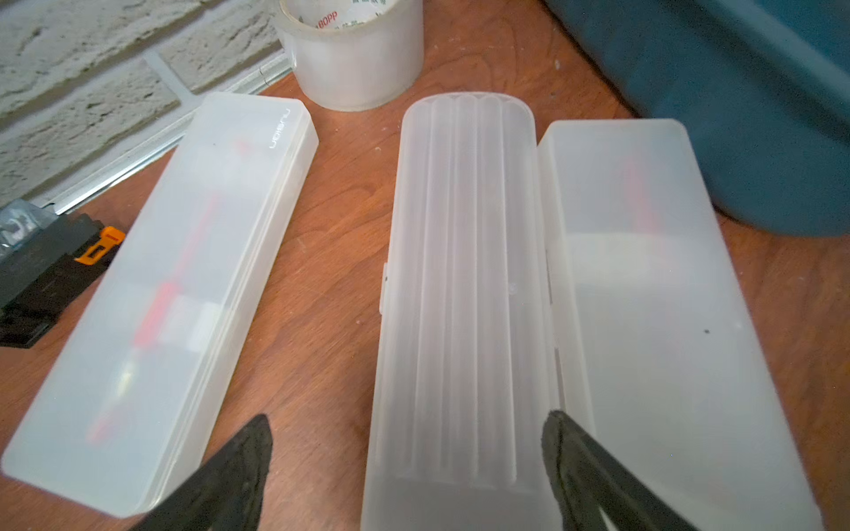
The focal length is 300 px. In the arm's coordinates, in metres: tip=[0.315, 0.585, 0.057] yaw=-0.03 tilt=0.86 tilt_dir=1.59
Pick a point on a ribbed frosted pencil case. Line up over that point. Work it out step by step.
Ribbed frosted pencil case: pixel (465, 284)
Going straight down, the gripper lands at: (416, 422)
Offset right in the image ≈ 0.023 m
Offset up in the image ≈ 0.056 m
Image right, in the arm's axes = (cos(yaw), sin(yaw)) = (cos(-0.03), sin(-0.03)) = (1.000, -0.030)
Image up, in the arm's axes = (-sin(yaw), cos(yaw)) = (0.030, 1.000)
Move = offset right × image right + offset up × image up = 0.023 × (1.000, -0.030) + 0.056 × (0.030, 1.000) = (0.025, 0.055) m
New position = tip + move = (0.315, 0.585) + (0.025, 0.055) = (0.340, 0.640) m
Distance to move = √(0.025² + 0.055²) = 0.060 m
Lined up to begin with (within 0.02 m)? 0.060 ≥ 0.02, so no
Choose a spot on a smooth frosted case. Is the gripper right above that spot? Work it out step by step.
Smooth frosted case: pixel (652, 300)
Going straight down, the gripper lands at: (416, 422)
Offset right in the image ≈ 0.107 m
Offset up in the image ≈ 0.047 m
Image right, in the arm's axes = (cos(yaw), sin(yaw)) = (cos(-0.03), sin(-0.03)) = (1.000, -0.030)
Image up, in the arm's axes = (-sin(yaw), cos(yaw)) = (0.030, 1.000)
Move = offset right × image right + offset up × image up = 0.107 × (1.000, -0.030) + 0.047 × (0.030, 1.000) = (0.108, 0.044) m
New position = tip + move = (0.315, 0.585) + (0.108, 0.044) = (0.423, 0.629) m
Distance to move = √(0.108² + 0.044²) = 0.117 m
Lined up (within 0.02 m)? 0.117 ≥ 0.02, so no
